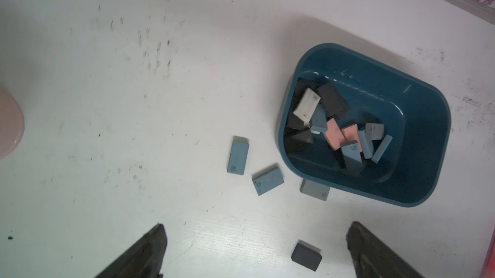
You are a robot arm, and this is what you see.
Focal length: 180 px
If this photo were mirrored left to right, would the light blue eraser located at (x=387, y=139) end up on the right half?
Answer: No.
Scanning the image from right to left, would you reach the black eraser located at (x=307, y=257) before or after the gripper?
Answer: Before.
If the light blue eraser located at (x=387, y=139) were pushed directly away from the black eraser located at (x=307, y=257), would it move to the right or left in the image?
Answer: Right.
